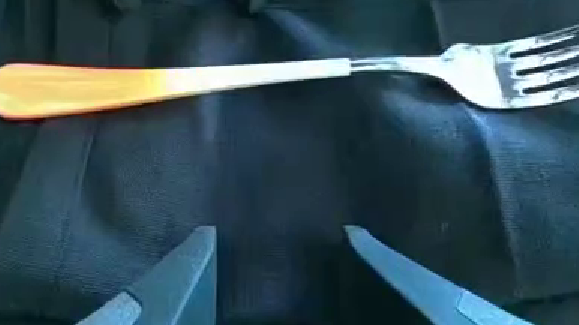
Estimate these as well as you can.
Input: What's the range from the camera to the spot at pixel (494, 140) (centimetres)? Roughly is fine. Number only.
Output: 12
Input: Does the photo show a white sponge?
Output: No.
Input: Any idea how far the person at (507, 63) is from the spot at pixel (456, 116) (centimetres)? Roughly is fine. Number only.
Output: No person in view.
Input: The fork at (360, 71) — depth (centimetres)? Roughly is fine. Number only.
Output: 13
Input: how far is the spot at pixel (104, 271) from the spot at pixel (342, 256) in real life
Report lengths in centimetres. Roughly is fine. Number only.
Output: 5
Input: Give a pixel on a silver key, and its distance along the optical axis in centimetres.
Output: Not in frame.
